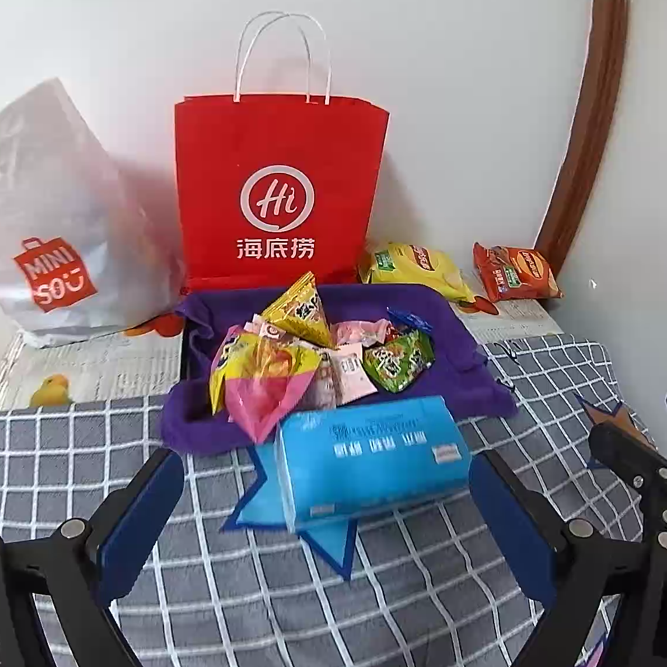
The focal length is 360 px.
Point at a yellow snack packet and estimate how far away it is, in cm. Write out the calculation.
Pixel: (298, 313)
Edges: (270, 323), (323, 308)
Size in the image = sqrt((323 - 270)**2 + (323 - 308)**2) = 55 px
True size ~ 5.9 cm
Depth = focal length * true size / size in the image = 360 * 5.9 / 55 = 38.6 cm
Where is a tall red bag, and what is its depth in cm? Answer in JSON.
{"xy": [275, 174], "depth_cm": 35.7}
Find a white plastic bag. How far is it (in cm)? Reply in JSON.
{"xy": [62, 247], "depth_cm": 29.4}
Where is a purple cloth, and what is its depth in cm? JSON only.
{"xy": [460, 377], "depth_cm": 40.7}
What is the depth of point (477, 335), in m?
0.492
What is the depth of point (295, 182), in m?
0.369
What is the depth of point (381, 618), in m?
0.218
